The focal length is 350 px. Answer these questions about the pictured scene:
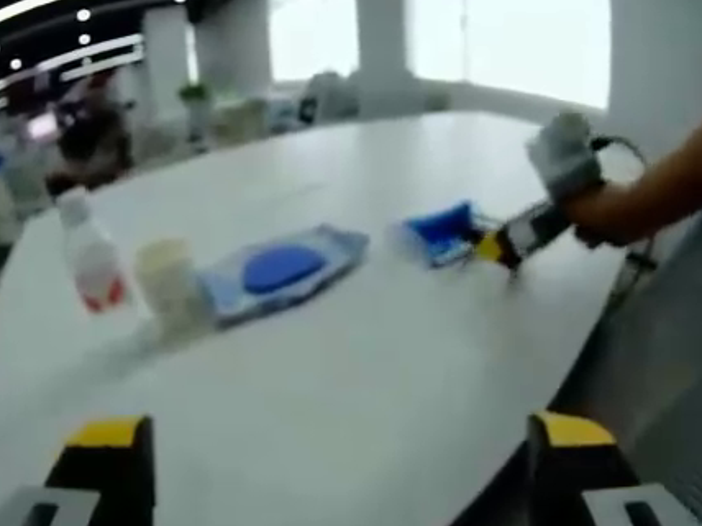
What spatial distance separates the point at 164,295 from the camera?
32.0 cm

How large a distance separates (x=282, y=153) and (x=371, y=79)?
971 millimetres

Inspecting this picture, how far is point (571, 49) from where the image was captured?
5.477 ft

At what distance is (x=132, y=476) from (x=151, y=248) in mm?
334

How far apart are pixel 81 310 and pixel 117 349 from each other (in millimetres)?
130

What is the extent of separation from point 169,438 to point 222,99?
3614mm

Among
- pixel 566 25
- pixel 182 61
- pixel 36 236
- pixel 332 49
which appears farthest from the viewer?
pixel 182 61

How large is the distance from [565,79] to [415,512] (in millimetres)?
2594

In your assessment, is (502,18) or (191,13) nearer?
(502,18)

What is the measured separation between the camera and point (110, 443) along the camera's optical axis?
0.074 m

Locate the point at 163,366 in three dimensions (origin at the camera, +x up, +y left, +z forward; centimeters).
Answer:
(-10.2, 18.6, 30.0)

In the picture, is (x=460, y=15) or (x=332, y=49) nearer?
(x=460, y=15)

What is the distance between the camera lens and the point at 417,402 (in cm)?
26.8

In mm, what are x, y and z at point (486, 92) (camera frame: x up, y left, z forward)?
(1315, -1051, 2322)

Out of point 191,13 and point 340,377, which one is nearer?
point 340,377

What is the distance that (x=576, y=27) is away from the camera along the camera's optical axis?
61.07 inches

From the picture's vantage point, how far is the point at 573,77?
1760 millimetres

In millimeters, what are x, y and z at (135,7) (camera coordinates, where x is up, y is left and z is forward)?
(4034, 3265, 3523)

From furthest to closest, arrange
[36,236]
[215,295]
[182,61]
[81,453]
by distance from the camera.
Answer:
[182,61] → [36,236] → [215,295] → [81,453]

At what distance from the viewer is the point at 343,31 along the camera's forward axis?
10.450 feet

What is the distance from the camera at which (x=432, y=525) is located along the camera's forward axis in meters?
0.176

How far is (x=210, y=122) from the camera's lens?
114.08 inches

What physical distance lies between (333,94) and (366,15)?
1.247 m
